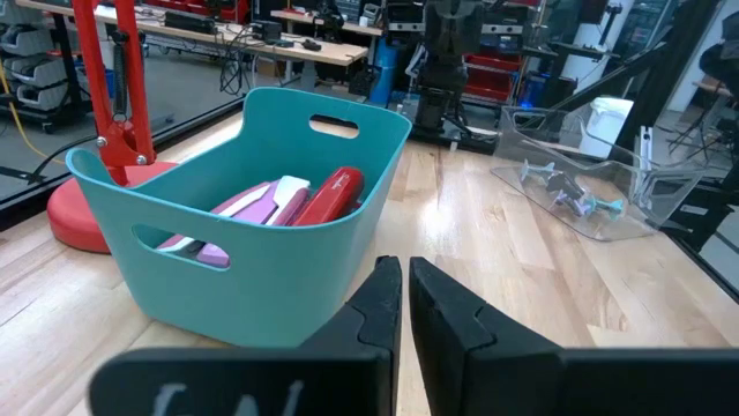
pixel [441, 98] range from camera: 0.69 m
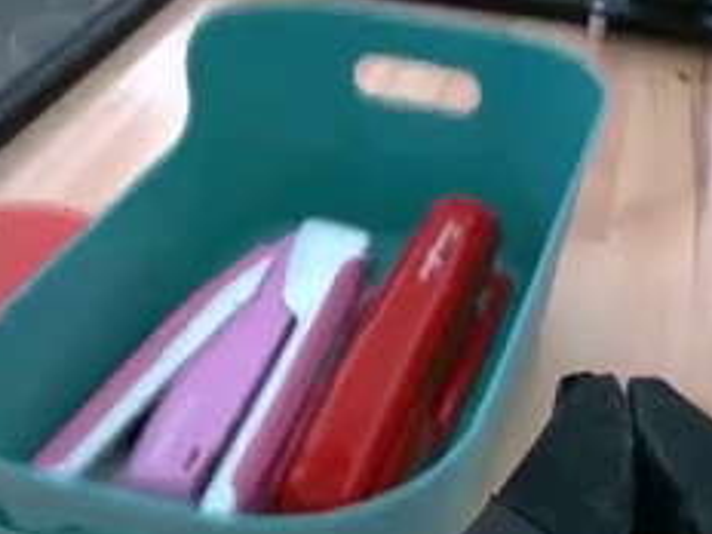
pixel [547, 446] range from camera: 0.09 m
